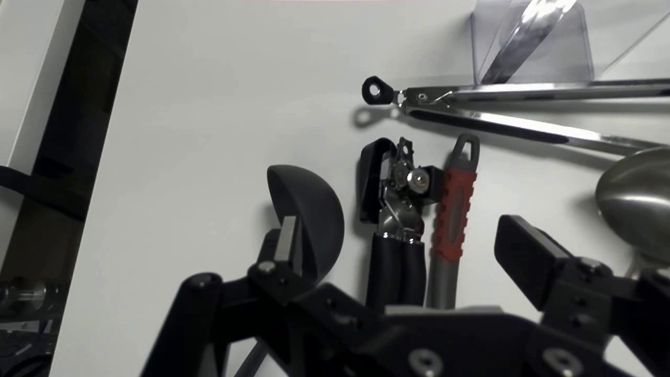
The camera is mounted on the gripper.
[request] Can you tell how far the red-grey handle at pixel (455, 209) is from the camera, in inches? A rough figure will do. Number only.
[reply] 11
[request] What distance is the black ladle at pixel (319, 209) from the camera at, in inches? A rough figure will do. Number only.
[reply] 9
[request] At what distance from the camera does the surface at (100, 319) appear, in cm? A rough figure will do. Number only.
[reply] 30
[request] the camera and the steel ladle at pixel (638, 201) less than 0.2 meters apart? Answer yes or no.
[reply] no
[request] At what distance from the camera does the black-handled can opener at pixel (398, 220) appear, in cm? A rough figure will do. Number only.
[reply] 26
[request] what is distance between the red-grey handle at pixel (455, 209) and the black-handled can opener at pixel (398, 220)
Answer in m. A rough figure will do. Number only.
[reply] 0.05
